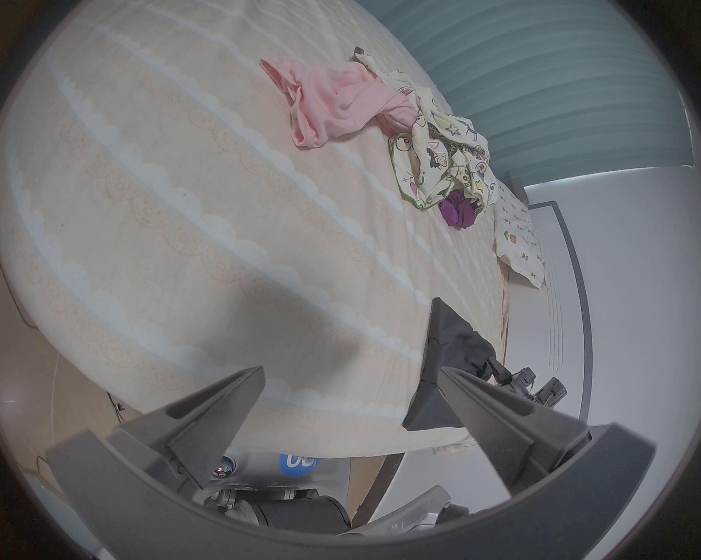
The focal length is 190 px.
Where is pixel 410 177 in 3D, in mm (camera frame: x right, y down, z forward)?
(92, -157, 260)

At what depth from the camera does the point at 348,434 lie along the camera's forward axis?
15.7cm

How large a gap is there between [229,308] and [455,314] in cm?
31.7

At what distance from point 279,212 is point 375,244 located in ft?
0.350

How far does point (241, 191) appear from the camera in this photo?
4.60 inches

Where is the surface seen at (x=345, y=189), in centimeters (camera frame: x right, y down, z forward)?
(-0.4, -9.2, 18.1)

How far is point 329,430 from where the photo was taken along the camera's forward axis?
145 millimetres

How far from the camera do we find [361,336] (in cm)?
17.8

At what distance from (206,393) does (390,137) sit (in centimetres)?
34.1

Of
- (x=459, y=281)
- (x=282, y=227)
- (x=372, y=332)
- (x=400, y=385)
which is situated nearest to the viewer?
(x=282, y=227)

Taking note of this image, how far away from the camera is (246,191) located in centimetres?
11.9

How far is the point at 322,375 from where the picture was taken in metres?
0.146

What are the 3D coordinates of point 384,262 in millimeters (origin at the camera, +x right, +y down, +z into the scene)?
(39, -20, 210)

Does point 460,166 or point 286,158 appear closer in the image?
point 286,158

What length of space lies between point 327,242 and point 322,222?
0.060ft

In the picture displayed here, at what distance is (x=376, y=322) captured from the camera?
0.194 metres

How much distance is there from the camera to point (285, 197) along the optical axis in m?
0.140

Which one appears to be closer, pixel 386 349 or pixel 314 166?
pixel 314 166

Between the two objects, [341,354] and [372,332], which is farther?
[372,332]

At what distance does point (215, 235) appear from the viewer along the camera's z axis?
0.341 ft

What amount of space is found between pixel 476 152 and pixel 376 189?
9.67 inches

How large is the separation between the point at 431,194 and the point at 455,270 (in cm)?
17.0

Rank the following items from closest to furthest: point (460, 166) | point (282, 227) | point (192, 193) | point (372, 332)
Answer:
1. point (192, 193)
2. point (282, 227)
3. point (372, 332)
4. point (460, 166)
